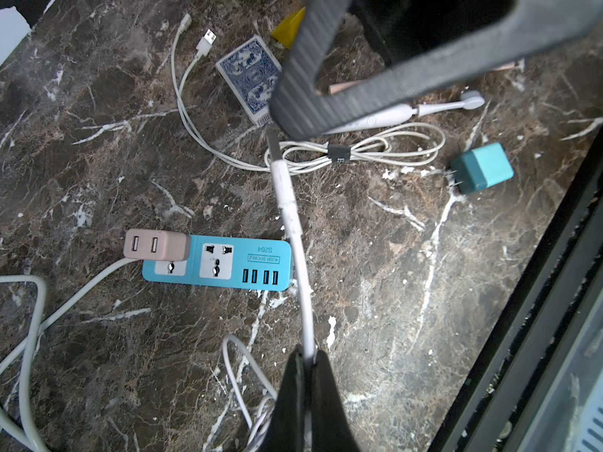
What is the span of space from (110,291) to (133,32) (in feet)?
1.081

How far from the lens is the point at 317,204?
0.299 meters

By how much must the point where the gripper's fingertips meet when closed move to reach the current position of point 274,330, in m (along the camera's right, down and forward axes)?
(-0.030, 0.060, 0.187)

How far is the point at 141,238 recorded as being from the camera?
0.228 meters

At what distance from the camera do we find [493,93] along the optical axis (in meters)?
0.302

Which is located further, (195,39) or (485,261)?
(195,39)

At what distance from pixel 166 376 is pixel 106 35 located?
1.411 feet

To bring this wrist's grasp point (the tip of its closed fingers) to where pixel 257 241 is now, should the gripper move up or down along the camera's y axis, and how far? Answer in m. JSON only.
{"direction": "up", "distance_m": 0.033}

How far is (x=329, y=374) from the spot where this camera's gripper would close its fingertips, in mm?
19

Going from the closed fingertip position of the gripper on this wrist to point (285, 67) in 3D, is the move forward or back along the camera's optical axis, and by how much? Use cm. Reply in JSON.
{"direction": "back", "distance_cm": 2.4}

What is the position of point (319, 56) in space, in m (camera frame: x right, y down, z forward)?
(0.005, -0.044, 0.070)

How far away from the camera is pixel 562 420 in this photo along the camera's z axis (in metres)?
0.253

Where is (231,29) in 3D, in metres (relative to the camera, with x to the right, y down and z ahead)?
(-0.096, -0.250, 0.337)

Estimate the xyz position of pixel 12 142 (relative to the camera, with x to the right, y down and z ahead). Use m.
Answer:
(-0.387, -0.105, 0.336)

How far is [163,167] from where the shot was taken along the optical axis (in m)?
0.318

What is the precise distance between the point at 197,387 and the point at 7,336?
0.785 ft

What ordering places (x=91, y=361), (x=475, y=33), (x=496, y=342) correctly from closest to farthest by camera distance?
(x=475, y=33) → (x=496, y=342) → (x=91, y=361)

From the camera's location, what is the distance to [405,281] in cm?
28.2

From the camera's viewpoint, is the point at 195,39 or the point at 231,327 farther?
the point at 195,39

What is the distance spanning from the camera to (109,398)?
0.286m

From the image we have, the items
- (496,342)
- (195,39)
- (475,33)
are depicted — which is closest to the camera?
(475,33)

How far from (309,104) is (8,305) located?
1.453 feet

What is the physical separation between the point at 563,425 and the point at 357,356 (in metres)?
0.204

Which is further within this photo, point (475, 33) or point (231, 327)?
point (231, 327)

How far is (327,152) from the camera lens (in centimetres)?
29.1

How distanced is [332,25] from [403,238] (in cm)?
25.4

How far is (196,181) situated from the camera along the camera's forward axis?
0.313 m
